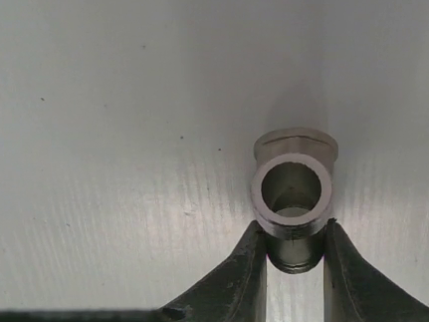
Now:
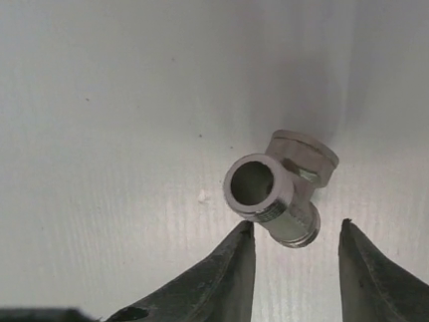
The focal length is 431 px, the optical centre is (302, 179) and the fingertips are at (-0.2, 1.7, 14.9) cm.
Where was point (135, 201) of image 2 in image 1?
[110, 216]
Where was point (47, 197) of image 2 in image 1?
[6, 216]
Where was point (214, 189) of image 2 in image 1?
[201, 198]
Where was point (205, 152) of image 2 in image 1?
[188, 155]
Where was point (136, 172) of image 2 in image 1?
[109, 183]
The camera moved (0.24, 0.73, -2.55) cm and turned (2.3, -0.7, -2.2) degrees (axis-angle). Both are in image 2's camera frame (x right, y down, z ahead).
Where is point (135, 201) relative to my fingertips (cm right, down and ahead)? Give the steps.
Match in image 1: (110, 216)
Lens distortion: small
With the camera's turn undone = (110, 216) rotated by (-2.3, 0.7, 2.2) degrees = (114, 226)
Disparity in y = 226 - 201 = 25 px
Pixels from centre = 226 - 179 = 47 px
Depth = (focal length * move down - pixels from centre * move ahead) / disparity = (431 * 0.73 - 47 * (-2.55)) / 25 = (314.63 - (-119.85)) / 25 = 434.48 / 25 = 17.4 cm
Right of the camera = (x - centre x) * depth / focal length = (135 - 302) * 17.4 / 431 = -6.7 cm
Down from the camera = (y - centre y) * depth / focal length = (201 - 179) * 17.4 / 431 = 0.9 cm
From the fingertips = (right, down, depth) - fingertips = (-6.7, 0.9, 17.4) - (-0.2, 1.7, 14.9) = (-6.5, -0.8, 2.5) cm
Is that point where the fingertips would close? no
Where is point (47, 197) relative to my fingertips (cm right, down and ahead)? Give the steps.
Match in image 1: (6, 216)
Lens distortion: small
With the camera's turn undone = (6, 216) rotated by (-2.3, 0.7, 2.2) degrees = (11, 222)
Disparity in x = 11 - 47 = -36 px
Pixels from centre = 11 - 302 = -291 px
Depth = (focal length * move right - pixels from centre * move ahead) / disparity = (431 * 0.24 - (-291) * (-2.55)) / (-36) = (103.44 - 742.05) / (-36) = -638.61 / (-36) = 17.7 cm
Right of the camera ~ -10.6 cm
Down from the camera ~ 0.8 cm
From the fingertips = (right, down, depth) - fingertips = (-10.6, 0.8, 17.7) - (-0.2, 1.7, 14.9) = (-10.4, -0.9, 2.8) cm
Is that point where the fingertips would close? no
